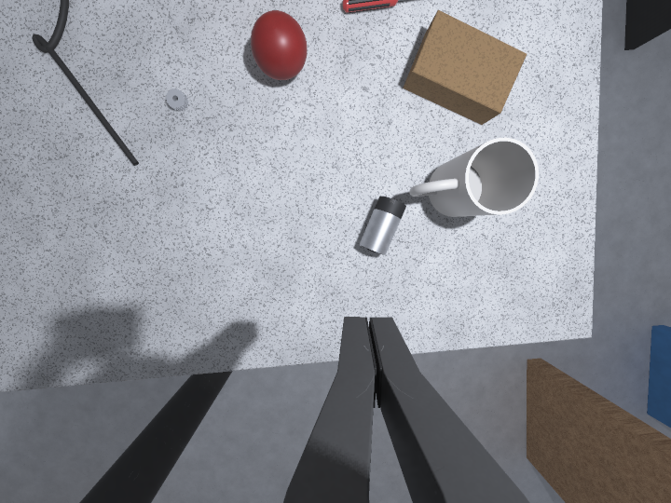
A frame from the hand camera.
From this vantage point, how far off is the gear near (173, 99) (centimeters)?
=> The depth is 29.4 cm.
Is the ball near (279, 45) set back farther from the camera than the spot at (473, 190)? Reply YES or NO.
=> NO
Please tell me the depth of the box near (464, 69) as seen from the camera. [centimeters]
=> Around 27.5 cm.
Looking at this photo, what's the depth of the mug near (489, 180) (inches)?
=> I'd estimate 12.0 in.
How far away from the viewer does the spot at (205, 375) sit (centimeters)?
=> I'd say 69.1 cm.
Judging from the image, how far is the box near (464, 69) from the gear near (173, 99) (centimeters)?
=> About 31.5 cm.
